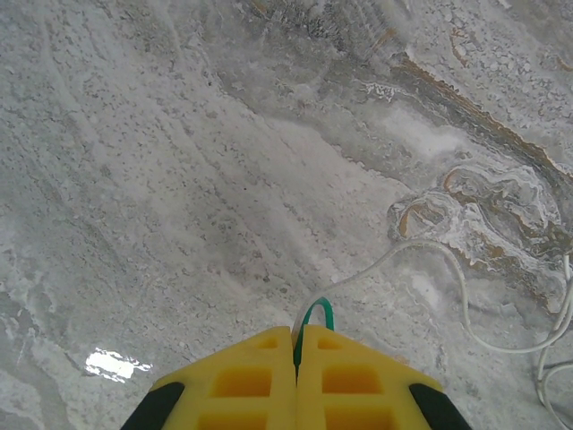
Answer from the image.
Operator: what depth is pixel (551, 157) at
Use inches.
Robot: 6.1
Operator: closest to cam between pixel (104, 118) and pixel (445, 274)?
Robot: pixel (104, 118)
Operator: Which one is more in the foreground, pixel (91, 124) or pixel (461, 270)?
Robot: pixel (91, 124)
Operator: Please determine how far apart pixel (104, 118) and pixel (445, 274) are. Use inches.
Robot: 5.8
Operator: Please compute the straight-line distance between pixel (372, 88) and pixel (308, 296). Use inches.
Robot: 3.4
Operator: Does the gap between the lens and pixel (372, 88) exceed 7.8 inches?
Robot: No.
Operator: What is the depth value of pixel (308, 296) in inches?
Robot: 5.5
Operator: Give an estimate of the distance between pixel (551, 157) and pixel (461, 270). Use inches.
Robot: 2.6
